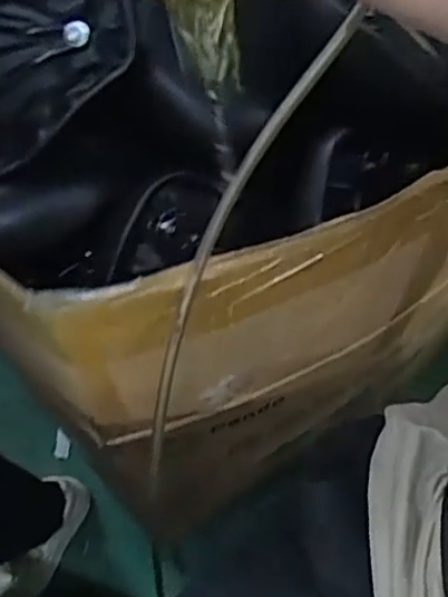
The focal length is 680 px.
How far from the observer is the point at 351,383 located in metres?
0.776

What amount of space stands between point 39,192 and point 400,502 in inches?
16.57

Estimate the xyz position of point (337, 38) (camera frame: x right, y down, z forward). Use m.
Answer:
(0.059, -0.135, 0.386)

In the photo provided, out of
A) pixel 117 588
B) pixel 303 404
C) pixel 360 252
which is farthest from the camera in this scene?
pixel 117 588

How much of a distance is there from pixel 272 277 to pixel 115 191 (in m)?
0.332

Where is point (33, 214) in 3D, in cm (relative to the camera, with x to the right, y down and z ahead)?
(-17.8, -7.6, 64.6)

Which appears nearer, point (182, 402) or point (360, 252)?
point (360, 252)

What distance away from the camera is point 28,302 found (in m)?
0.404

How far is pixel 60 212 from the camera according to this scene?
2.159 ft

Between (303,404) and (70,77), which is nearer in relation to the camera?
(70,77)

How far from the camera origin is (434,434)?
18.94 inches

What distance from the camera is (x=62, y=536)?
1.088 meters

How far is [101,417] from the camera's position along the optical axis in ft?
1.847

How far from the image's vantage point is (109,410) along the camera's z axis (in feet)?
1.818

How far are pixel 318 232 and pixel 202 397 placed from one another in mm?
216

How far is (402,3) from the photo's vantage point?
345 mm

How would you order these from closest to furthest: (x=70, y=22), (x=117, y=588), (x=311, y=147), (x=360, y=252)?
(x=360, y=252) < (x=70, y=22) < (x=311, y=147) < (x=117, y=588)

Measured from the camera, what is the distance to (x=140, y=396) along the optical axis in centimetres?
54.0

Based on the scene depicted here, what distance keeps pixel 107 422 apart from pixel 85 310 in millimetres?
190

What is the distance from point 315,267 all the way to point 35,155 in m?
0.312

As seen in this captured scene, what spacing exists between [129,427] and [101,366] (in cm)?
12.1

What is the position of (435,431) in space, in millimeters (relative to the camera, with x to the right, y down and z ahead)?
(149, 96, 483)

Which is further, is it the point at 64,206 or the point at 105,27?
the point at 64,206
